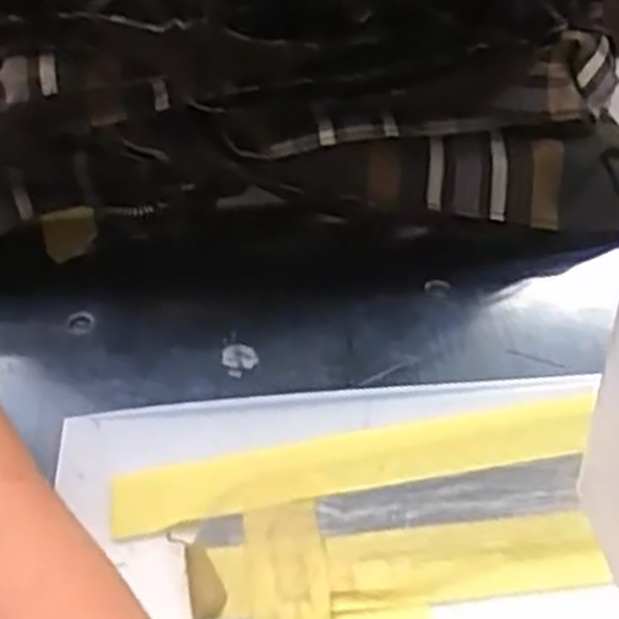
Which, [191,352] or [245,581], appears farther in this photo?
[191,352]

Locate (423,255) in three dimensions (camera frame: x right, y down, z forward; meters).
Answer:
(0.051, -0.025, 0.430)

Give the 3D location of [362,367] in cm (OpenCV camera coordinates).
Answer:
(2.0, 2.1, 37.2)

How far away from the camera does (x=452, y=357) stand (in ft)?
1.227

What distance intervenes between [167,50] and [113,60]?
0.030 meters

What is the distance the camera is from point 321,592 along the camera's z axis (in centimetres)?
30.2

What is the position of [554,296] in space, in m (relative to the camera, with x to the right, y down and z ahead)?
(0.098, -0.006, 0.389)

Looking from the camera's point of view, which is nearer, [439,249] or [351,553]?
[351,553]

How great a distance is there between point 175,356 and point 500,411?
125 millimetres

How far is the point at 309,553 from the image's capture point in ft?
1.023

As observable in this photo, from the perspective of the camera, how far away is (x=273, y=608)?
29.8 centimetres

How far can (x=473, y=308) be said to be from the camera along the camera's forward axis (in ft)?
1.285

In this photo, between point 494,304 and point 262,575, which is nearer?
point 262,575

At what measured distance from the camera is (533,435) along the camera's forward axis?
0.342 metres

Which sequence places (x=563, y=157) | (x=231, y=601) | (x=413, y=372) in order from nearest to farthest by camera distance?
(x=231, y=601), (x=413, y=372), (x=563, y=157)

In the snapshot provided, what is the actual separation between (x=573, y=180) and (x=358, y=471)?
0.540 ft

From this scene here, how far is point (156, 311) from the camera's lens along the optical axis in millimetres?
402

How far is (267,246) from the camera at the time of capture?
17.37 inches

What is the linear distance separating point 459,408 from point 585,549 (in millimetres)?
64

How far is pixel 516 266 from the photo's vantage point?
41.3 cm

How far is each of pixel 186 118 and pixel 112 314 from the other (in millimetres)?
88

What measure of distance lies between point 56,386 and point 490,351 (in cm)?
16.7

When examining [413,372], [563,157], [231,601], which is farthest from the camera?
[563,157]
